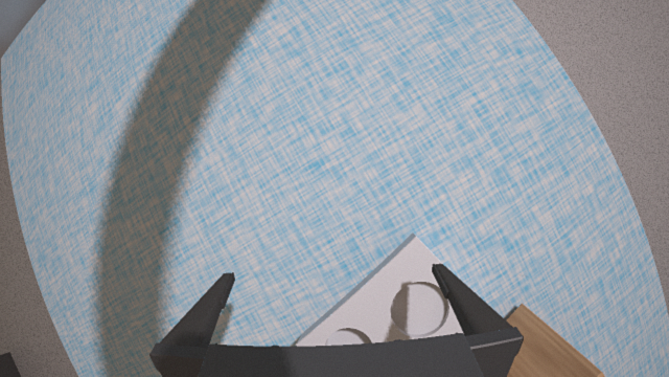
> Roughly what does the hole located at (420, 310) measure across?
3.3 centimetres
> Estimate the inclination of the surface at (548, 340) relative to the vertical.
26°
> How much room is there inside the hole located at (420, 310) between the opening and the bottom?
0.5 centimetres
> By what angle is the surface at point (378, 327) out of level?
0°
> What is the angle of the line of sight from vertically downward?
9°
